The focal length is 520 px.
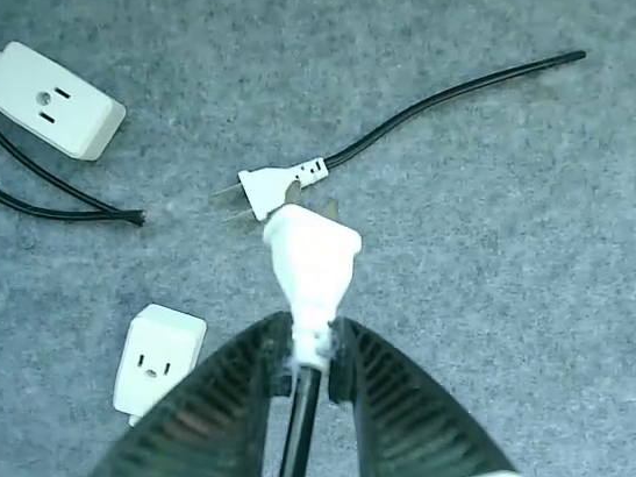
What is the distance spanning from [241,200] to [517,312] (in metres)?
0.142

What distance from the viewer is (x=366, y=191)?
0.794ft

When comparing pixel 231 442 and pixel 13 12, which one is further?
pixel 13 12

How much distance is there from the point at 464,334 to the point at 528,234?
0.187ft

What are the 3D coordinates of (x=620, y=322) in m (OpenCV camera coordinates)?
(0.148, 0.041, 0.250)

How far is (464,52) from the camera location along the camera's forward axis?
23.4 centimetres

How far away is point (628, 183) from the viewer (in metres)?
0.241

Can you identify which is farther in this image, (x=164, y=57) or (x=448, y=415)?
(x=164, y=57)

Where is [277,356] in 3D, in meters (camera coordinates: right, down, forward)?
(-0.009, 0.027, 0.119)

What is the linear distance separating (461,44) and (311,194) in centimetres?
9.6

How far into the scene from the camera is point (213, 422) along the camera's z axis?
0.308 ft

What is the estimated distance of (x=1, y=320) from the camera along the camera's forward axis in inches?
9.90

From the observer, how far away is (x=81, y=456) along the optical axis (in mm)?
260

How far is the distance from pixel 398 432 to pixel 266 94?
17.9cm

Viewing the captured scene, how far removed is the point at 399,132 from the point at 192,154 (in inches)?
3.72

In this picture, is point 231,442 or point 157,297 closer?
point 231,442

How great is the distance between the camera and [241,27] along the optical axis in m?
0.234

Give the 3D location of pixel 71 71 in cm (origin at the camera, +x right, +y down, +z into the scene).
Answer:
(-10.7, -7.3, 23.7)

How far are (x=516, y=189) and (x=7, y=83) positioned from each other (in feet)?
0.728

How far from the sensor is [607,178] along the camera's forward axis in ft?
0.789

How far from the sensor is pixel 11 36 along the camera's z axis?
235mm
